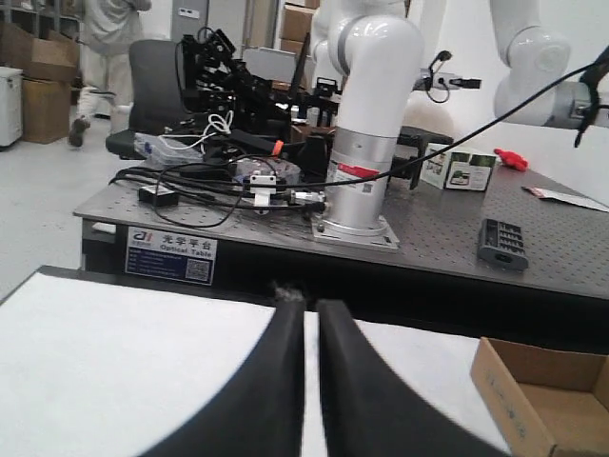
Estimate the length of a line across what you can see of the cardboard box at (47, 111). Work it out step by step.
Actual span ≈ 38.3 cm
Opposite edges: (23, 111), (68, 111)
Apparent span = 68 − 23 = 45 px
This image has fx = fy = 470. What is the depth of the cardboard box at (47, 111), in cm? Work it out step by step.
Distance from the camera = focal length × actual span ÷ apparent span = 470 × 38.3 ÷ 45 = 400.0 cm
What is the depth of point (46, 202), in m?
2.83
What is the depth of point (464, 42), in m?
2.04
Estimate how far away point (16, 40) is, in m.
3.98
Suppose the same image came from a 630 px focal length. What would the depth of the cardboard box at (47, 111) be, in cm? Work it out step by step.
Distance from the camera = focal length × actual span ÷ apparent span = 630 × 38.3 ÷ 45 = 536.2 cm
